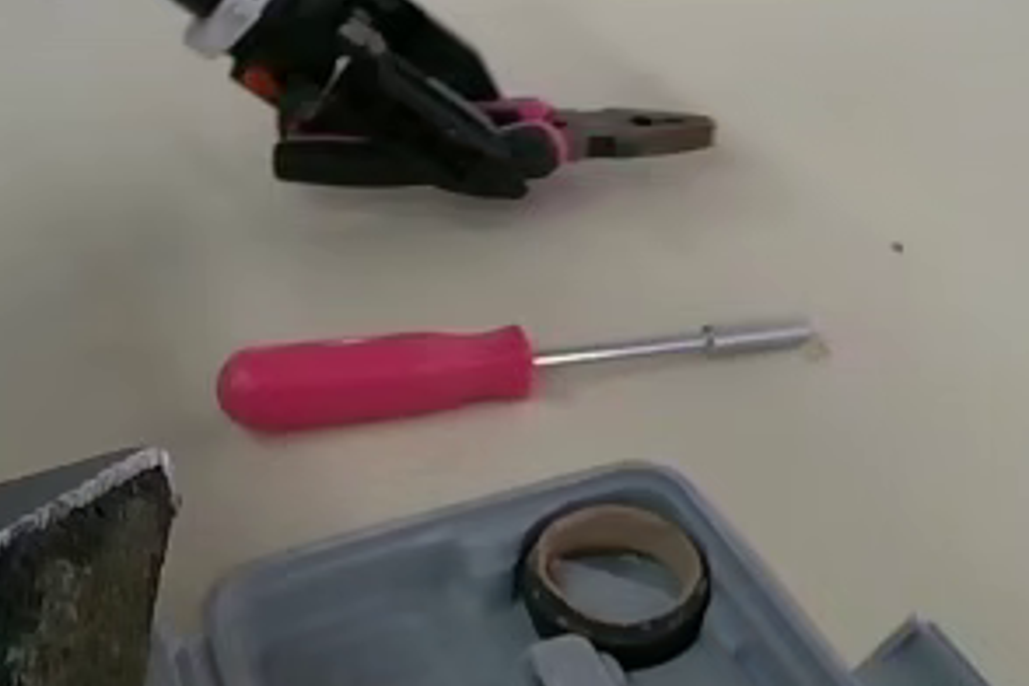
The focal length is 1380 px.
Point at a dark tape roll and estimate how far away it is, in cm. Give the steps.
Pixel: (593, 530)
Edges: (523, 542), (706, 614)
Apparent span = √((706 − 523)² + (614 − 542)²) = 197 px
Real span ≈ 4.4 cm
Depth = focal length × real span / apparent span = 1380 × 4.4 / 197 = 30.8 cm
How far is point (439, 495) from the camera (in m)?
0.35
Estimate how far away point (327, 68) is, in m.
0.43
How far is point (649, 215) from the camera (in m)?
0.47
